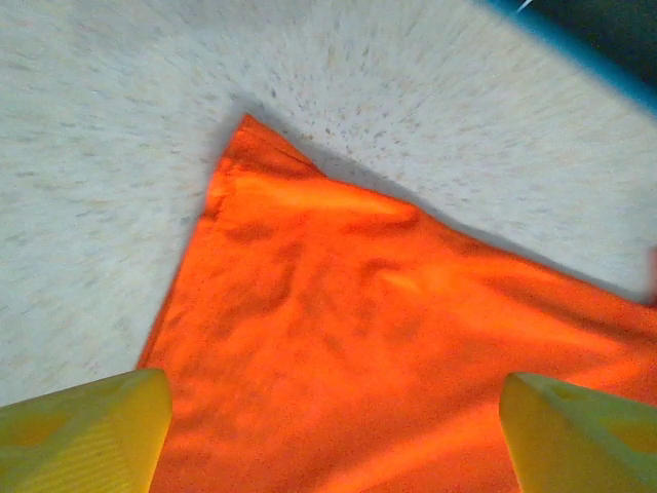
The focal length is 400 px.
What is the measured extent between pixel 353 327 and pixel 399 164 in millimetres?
121

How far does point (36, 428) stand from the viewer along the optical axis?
0.235ft

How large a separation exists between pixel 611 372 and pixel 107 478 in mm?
367

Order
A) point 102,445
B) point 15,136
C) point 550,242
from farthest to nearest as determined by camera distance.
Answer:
point 550,242
point 15,136
point 102,445

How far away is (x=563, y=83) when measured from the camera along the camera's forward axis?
1.042 ft

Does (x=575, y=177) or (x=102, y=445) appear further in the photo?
(x=575, y=177)

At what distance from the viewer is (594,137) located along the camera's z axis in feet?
1.059

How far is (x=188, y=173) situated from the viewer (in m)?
0.262

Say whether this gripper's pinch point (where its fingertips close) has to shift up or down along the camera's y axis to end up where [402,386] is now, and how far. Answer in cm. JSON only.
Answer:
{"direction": "down", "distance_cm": 6.7}

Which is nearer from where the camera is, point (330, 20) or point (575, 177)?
point (330, 20)

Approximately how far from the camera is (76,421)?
0.068 metres

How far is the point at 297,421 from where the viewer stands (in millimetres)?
272

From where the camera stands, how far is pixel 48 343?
245mm

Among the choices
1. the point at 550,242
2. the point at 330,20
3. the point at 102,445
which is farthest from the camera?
the point at 550,242

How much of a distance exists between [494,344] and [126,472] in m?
0.277

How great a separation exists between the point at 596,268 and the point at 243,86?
0.308 m

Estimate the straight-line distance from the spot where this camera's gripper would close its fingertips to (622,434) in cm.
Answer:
5.6

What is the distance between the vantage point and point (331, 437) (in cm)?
27.6

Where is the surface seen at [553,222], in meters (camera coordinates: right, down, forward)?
(0.179, -0.019, 0.314)

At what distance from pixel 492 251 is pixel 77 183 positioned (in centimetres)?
28.8

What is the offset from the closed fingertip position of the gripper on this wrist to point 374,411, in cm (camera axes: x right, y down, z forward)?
(3.1, 8.3, 18.9)

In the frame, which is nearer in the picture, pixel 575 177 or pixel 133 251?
pixel 133 251

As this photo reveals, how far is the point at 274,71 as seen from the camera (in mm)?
274

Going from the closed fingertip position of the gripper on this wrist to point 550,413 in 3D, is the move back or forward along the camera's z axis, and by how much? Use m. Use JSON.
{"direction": "back", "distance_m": 0.020}

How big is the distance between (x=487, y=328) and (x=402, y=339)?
6.7 centimetres

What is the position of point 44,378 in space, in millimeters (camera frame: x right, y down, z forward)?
(-176, 82, 244)

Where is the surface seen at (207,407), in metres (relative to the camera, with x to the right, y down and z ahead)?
(-0.079, 0.106, 0.261)
